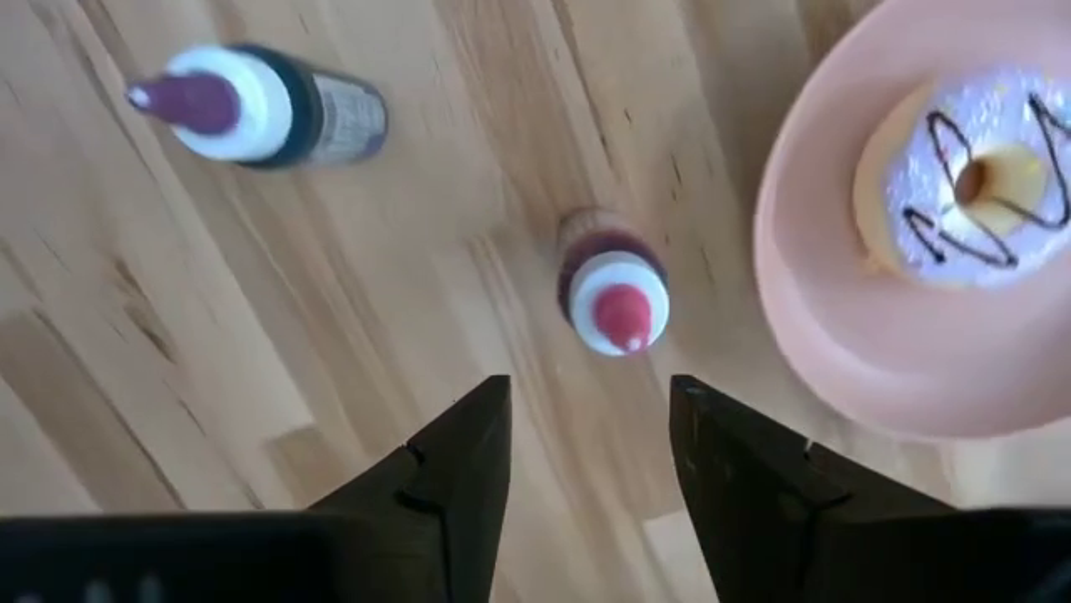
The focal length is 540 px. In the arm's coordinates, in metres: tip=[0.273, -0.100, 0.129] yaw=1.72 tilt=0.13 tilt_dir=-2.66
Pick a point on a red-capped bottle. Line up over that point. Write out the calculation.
Red-capped bottle: pixel (614, 302)
Where the gripper would land: (589, 337)
Error right in the picture: about 0.007 m
Error up in the picture: about 0.010 m
Picture right, in the arm's axes = (cos(yaw), sin(yaw)) = (cos(1.72), sin(1.72)) = (-0.149, 0.989)
Picture up, in the arm's axes = (-sin(yaw), cos(yaw)) = (-0.989, -0.149)
Move = error right * picture right + error up * picture up = 0.007 * (-0.149, 0.989) + 0.010 * (-0.989, -0.149) = (-0.011, 0.005) m
New position = tip + move = (0.273, -0.100) + (-0.011, 0.005) = (0.262, -0.095) m
Length of the move = sqrt((-0.011)^2 + 0.005^2) = 0.012 m
Lined up to begin with (within 0.02 m)? 0.012 < 0.02, so yes
